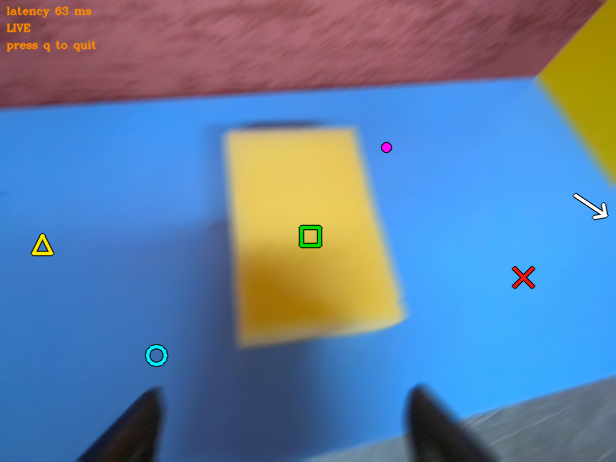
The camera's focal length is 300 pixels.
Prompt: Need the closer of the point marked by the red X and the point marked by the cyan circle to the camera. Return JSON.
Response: {"result": "point marked by the cyan circle"}

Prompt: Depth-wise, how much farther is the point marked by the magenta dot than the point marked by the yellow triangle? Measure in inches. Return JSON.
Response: {"result_in": 2.6}

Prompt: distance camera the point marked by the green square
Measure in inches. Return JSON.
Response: {"result_in": 5.6}

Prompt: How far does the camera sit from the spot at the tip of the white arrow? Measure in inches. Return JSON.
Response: {"result_in": 8.4}

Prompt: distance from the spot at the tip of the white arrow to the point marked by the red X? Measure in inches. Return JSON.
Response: {"result_in": 3.3}

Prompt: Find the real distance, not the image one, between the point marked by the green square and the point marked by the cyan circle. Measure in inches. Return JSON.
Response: {"result_in": 3.4}

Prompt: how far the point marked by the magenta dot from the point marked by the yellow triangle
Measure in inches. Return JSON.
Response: {"result_in": 8.1}

